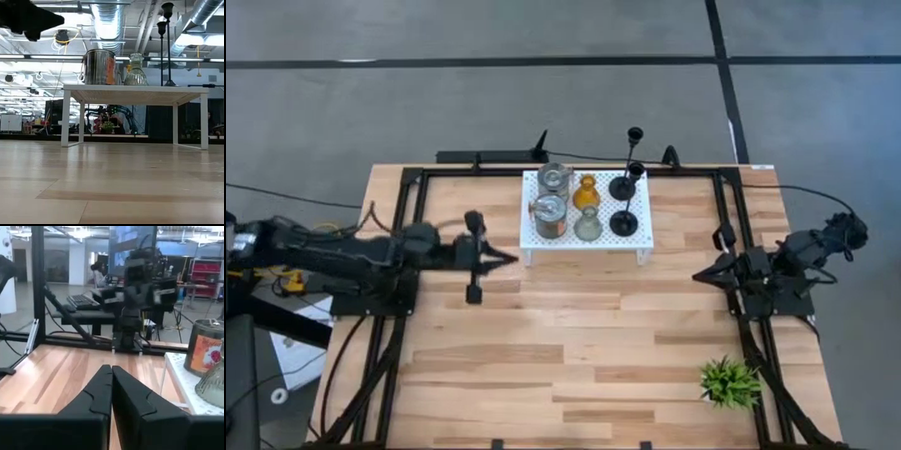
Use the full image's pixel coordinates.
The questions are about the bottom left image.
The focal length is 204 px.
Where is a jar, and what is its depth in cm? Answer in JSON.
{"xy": [209, 344], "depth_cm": 34.8}
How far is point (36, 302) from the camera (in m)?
0.791
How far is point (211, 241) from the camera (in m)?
4.410
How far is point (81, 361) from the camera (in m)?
0.718
